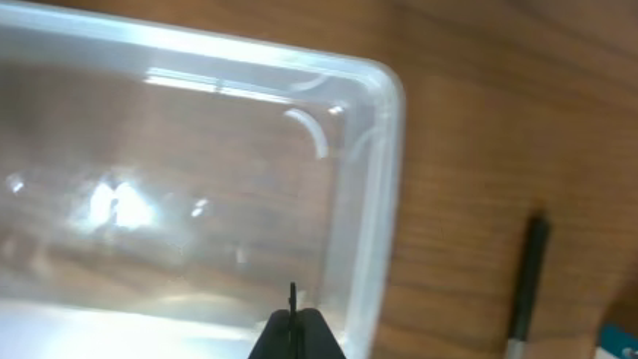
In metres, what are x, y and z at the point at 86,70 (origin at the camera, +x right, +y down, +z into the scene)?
(-0.152, -0.071, 0.299)

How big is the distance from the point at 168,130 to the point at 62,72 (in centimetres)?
7.9

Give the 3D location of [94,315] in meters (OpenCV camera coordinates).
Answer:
(-0.150, 0.091, 0.308)

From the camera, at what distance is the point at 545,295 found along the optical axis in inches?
13.30

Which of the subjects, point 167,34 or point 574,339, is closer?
point 167,34

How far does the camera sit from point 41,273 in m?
0.303

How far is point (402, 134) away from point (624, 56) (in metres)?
0.164

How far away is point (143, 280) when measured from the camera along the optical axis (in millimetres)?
310

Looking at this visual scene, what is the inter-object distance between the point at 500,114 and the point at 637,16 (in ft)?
0.385

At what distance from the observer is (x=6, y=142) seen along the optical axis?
297mm

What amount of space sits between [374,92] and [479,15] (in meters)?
0.089

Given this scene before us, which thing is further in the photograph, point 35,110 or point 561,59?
point 561,59

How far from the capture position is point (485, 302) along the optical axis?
0.334 m

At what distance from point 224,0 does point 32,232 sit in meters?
0.198

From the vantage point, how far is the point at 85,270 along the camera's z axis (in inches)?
12.04

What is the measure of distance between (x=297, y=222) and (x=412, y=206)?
7.9 centimetres

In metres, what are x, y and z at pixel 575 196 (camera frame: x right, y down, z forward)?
(0.177, 0.012, 0.336)

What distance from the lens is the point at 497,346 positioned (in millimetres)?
336

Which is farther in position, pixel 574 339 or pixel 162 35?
pixel 574 339

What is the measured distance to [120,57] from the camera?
30.1cm

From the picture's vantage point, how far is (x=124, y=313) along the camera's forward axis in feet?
1.017
